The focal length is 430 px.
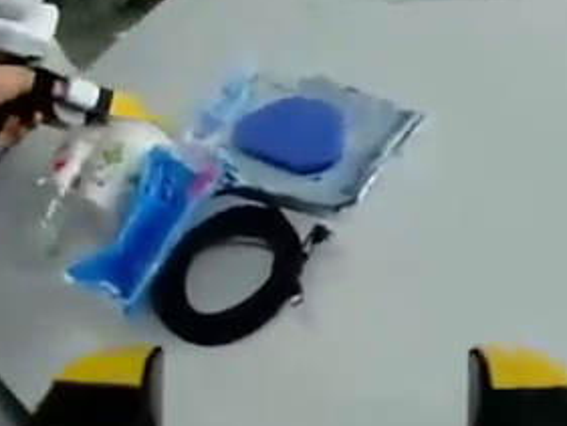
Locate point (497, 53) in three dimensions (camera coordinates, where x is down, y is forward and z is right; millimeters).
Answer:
(-147, 341, 202)

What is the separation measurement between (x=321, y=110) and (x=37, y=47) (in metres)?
0.270

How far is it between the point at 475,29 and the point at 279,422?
40.1 centimetres

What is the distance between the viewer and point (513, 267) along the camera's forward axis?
0.216m

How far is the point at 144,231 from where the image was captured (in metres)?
0.290

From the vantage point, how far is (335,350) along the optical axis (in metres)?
0.227

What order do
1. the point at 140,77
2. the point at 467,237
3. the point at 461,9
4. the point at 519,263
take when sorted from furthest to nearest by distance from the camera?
the point at 140,77
the point at 461,9
the point at 467,237
the point at 519,263

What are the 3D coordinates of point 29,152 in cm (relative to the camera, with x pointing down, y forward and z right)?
(-8.4, 57.1, -39.9)

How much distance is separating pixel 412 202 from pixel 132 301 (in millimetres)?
192

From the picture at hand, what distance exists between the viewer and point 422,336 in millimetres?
214

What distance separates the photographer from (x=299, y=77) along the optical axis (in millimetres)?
390

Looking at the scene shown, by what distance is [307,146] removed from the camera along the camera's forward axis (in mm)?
331

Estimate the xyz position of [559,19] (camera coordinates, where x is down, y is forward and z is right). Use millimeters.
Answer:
(-198, 341, 292)

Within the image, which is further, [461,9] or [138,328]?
[461,9]

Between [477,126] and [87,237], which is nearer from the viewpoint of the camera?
[477,126]

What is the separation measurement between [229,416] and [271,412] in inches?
1.01

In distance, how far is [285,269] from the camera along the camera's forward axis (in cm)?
26.0

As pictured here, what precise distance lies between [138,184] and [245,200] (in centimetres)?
9.4

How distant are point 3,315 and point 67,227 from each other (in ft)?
0.389

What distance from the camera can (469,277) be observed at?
0.224 meters

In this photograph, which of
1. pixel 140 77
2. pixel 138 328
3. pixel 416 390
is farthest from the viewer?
pixel 140 77

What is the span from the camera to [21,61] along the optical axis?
0.321m

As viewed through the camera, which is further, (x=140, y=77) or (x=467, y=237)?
(x=140, y=77)
